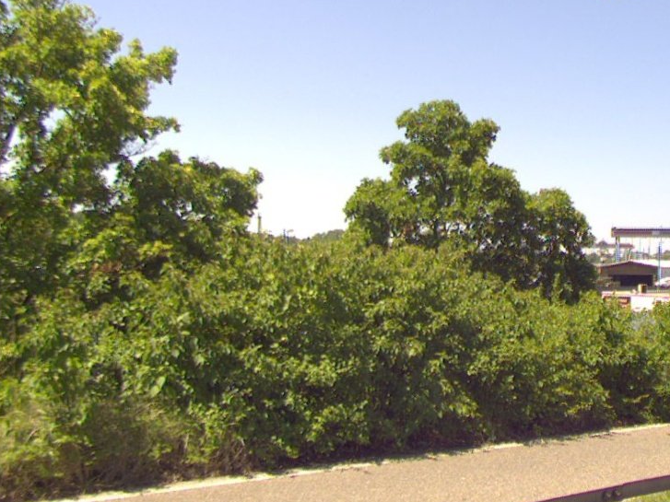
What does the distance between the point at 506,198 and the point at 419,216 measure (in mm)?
1482

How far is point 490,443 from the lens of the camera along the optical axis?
756 cm

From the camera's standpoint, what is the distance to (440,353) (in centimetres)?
880

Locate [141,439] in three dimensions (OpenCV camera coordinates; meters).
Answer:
(-1.27, 1.22, 6.21)

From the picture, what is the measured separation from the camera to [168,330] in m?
6.83

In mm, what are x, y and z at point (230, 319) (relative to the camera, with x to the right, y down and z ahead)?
(-763, 498, 7024)

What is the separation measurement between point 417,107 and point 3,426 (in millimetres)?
12005

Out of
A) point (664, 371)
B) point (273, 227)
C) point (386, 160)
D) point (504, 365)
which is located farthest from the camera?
point (386, 160)

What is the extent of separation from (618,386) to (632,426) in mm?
655

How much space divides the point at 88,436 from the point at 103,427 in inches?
7.5

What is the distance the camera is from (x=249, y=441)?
258 inches

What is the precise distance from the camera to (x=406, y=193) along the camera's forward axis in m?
16.0

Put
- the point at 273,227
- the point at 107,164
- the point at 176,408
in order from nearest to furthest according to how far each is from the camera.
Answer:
1. the point at 176,408
2. the point at 273,227
3. the point at 107,164

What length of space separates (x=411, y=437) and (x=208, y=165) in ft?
11.8

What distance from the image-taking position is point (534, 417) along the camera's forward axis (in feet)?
27.1

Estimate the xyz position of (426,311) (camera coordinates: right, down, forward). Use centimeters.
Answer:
(84, 53, 822)

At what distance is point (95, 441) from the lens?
5964 millimetres

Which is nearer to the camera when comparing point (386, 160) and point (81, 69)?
point (81, 69)

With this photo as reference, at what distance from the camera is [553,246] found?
1823 centimetres

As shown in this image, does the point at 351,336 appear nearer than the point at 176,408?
No

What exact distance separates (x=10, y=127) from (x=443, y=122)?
973cm

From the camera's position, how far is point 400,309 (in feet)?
25.1

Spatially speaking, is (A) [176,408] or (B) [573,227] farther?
(B) [573,227]
